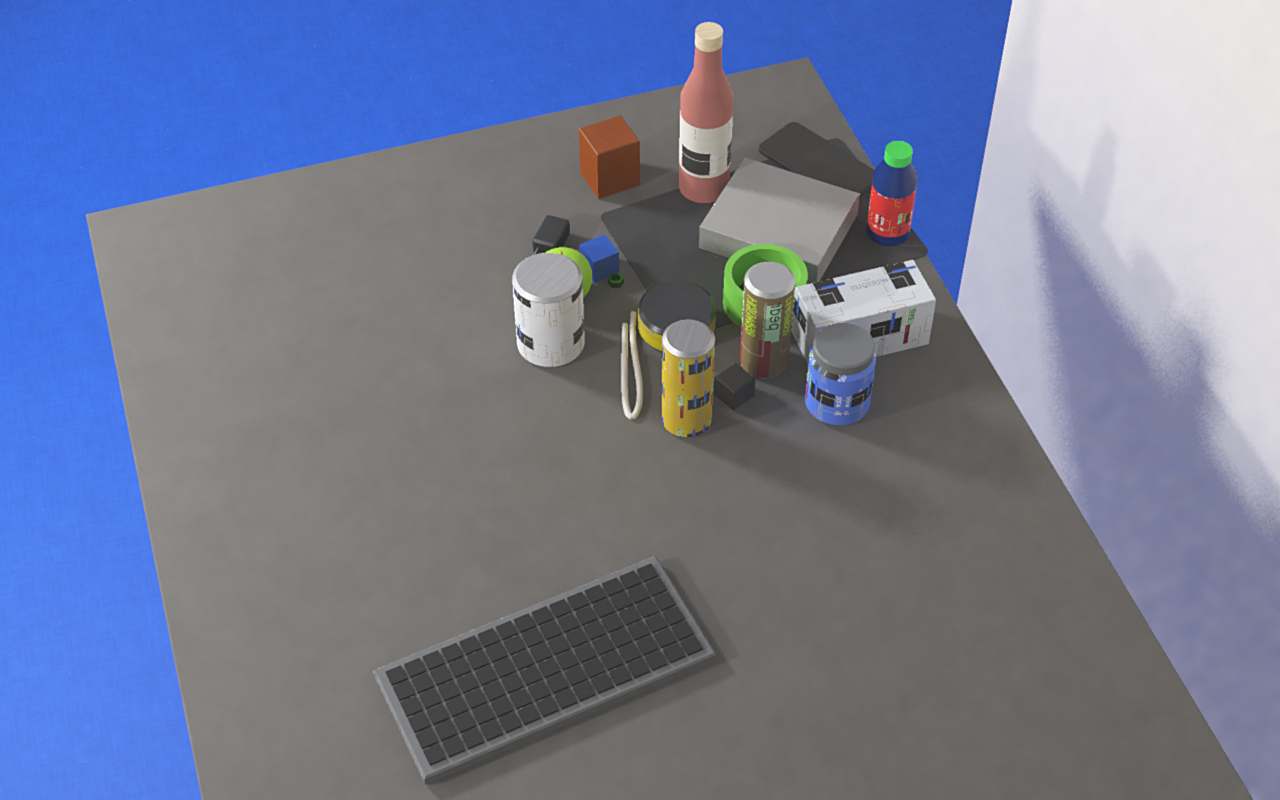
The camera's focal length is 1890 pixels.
Relative to the camera, is the phone at pixel 816,158 nearer than the jar at pixel 840,374?
Answer:
No
Compute the depth of the bottle at pixel 892,196 in camera coordinates. (Unit: feet) Digits only.
Answer:
7.0
What depth would a depth sensor at the camera report for pixel 826,72? (Unit: feet) Digits only.
Answer:
12.2
The can at pixel 673,308 — depth? (Unit: feet) Digits only.
Answer:
6.8
Give me the difference in range between pixel 899,164 and pixel 781,766, the first being farther. (Unit: feet) Digits only.
Answer:
1.2
Distance, the jar at pixel 840,374 to pixel 899,164? (Unit: feet) Digits only.
Answer:
1.0
Compute the depth of pixel 113,49 in camera coordinates. (Unit: feet) Digits only.
Answer:
12.4
Between pixel 16,749 and the can at pixel 673,308, how far is it? (Unit: feet) Digits only.
Answer:
4.3
